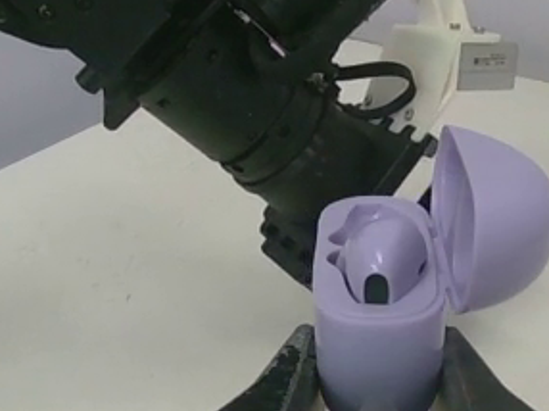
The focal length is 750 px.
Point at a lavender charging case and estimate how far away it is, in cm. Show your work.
Location: (396, 264)
Edges: (321, 378), (511, 146)
Apparent size = sqrt((511 - 321)^2 + (378 - 146)^2) = 300 px
Actual size: about 4.7 cm
Depth = focal length * actual size / apparent size = 750 * 4.7 / 300 = 11.8 cm
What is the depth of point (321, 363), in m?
0.117
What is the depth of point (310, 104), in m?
0.323
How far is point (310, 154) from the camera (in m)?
0.331
